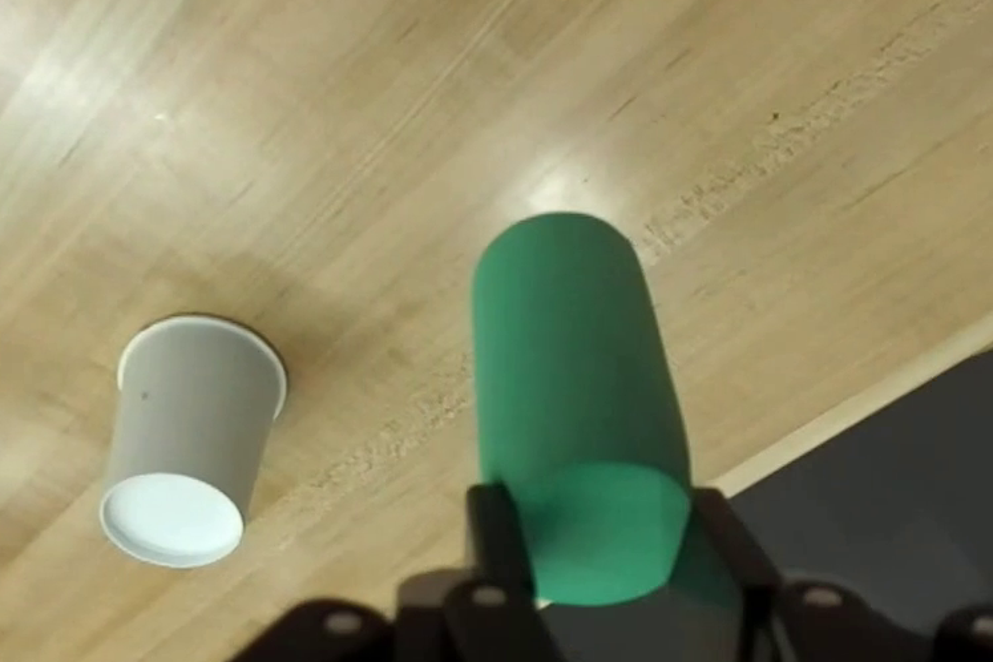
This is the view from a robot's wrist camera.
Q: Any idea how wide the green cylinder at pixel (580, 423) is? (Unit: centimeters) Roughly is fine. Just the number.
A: 4
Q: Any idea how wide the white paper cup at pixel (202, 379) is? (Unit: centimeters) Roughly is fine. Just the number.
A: 6
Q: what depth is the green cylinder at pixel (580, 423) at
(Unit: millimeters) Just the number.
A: 162
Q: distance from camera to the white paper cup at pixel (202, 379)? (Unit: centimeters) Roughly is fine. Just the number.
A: 42
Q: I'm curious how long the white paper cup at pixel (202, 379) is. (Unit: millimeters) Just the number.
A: 112
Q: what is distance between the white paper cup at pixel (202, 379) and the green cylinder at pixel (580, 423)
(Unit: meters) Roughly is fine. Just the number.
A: 0.29
